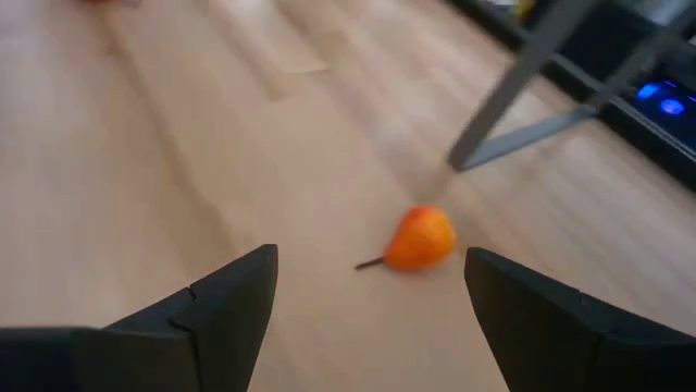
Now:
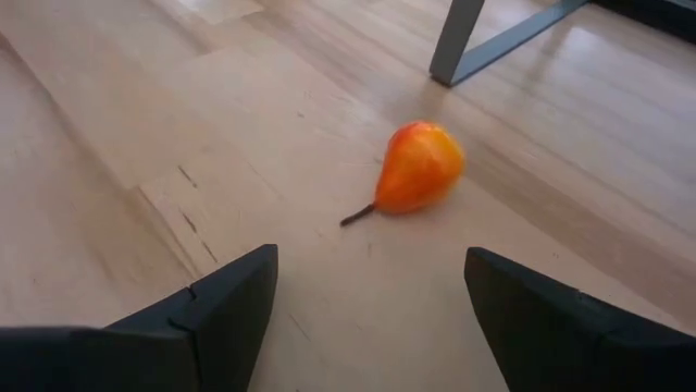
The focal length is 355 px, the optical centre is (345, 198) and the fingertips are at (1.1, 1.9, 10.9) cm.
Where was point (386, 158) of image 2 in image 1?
[398, 226]
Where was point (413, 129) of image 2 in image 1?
[422, 211]
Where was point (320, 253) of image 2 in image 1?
[336, 287]
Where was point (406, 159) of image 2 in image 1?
[413, 232]
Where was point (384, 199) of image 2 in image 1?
[391, 257]
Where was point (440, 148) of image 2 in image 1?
[439, 230]
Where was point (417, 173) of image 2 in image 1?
[419, 245]
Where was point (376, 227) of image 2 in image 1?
[382, 276]
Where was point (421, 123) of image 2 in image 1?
[428, 208]
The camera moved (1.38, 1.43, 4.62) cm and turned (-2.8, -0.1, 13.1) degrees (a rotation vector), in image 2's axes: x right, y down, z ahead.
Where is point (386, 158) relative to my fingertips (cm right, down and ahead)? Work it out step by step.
Match in image 1: (398, 226)
Lens distortion: small
With the camera's turn undone = (398, 226) rotated by (2.8, 0.1, -13.1) degrees = (402, 196)
Parallax in y = 196 - 158 = 38 px
Pixels from centre = 196 - 198 = -2 px
Depth = (focal length × move down - pixels from centre × move ahead) / parallax = (355 × 1.43 - (-2) × 4.62) / 38 = (507.65 - (-9.24)) / 38 = 516.89 / 38 = 13.6 cm
Right of the camera = (x - centre x) × depth / focal length = (386 - 345) × 13.6 / 355 = 1.6 cm
Down from the camera = (y - centre y) × depth / focal length = (158 - 198) × 13.6 / 355 = -1.5 cm
From the fingertips = (right, down, depth) - fingertips = (1.6, -1.5, 13.6) - (1.1, 1.9, 10.9) = (0.5, -3.4, 2.7) cm
Between the fingers? no
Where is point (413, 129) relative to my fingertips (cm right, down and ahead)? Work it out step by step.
Match in image 1: (422, 211)
Lens distortion: small
With the camera's turn undone = (422, 211) rotated by (2.8, 0.1, -13.1) degrees = (422, 176)
Parallax in y = 176 - 129 = 47 px
Pixels from centre = 176 - 198 = -22 px
Depth = (focal length × move down - pixels from centre × move ahead) / parallax = (355 × 1.43 - (-22) × 4.62) / 47 = (507.65 - (-101.64)) / 47 = 609.29 / 47 = 13.0 cm
Right of the camera = (x - centre x) × depth / focal length = (413 - 345) × 13.0 / 355 = 2.5 cm
Down from the camera = (y - centre y) × depth / focal length = (129 - 198) × 13.0 / 355 = -2.5 cm
From the fingertips = (right, down, depth) - fingertips = (2.5, -2.5, 13.0) - (1.1, 1.9, 10.9) = (1.4, -4.4, 2.1) cm
Between the fingers? no
